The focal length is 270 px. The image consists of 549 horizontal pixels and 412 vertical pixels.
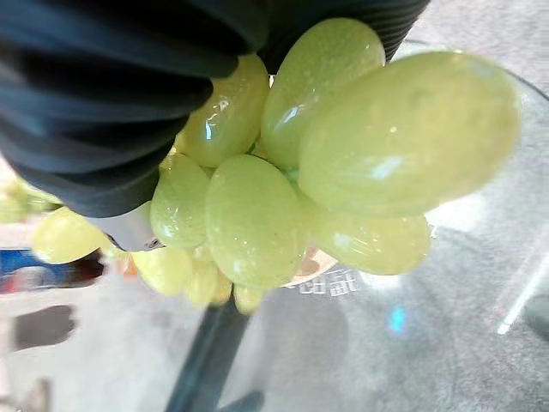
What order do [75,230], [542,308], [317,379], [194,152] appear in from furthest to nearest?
[317,379] → [542,308] → [75,230] → [194,152]

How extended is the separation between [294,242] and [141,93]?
5.2 cm

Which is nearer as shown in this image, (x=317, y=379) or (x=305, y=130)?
(x=305, y=130)

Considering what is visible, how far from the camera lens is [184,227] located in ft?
0.269

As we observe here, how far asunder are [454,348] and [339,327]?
0.739 feet

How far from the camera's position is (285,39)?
70 millimetres

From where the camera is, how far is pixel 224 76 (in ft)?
0.207

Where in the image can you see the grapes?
[283,190]

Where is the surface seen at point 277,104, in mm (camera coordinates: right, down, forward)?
(5, -32, 76)

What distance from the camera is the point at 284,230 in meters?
0.077

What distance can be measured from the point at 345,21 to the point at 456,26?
30.39 inches

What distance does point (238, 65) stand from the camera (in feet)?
0.235

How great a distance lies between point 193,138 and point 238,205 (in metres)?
0.025

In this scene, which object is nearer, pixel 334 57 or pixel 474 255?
pixel 334 57

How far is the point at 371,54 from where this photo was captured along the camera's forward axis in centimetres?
6.6

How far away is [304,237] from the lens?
82mm

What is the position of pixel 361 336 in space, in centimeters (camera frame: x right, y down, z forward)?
(23.0, 26.7, 62.0)

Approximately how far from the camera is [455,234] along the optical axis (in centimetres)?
55.9
